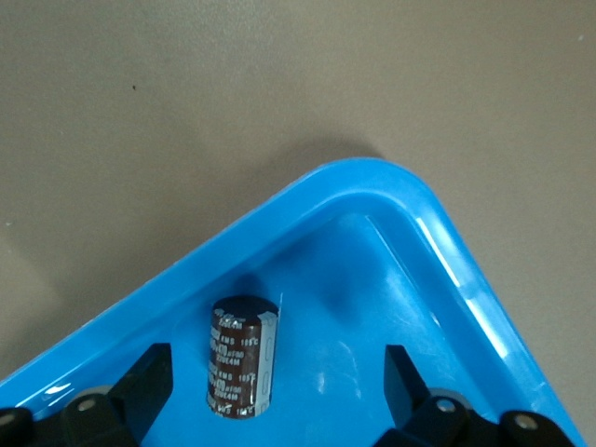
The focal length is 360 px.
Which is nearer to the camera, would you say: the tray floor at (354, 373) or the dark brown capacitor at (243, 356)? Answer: The nearer one is the dark brown capacitor.
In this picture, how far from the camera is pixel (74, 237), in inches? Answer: Roughly 6.7 in from the viewpoint.
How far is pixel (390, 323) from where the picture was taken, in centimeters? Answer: Maybe 17.5 cm.
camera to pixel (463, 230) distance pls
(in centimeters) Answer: 16.8 cm from the camera.
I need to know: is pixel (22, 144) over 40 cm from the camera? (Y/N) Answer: N
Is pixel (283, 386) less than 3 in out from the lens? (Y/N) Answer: N
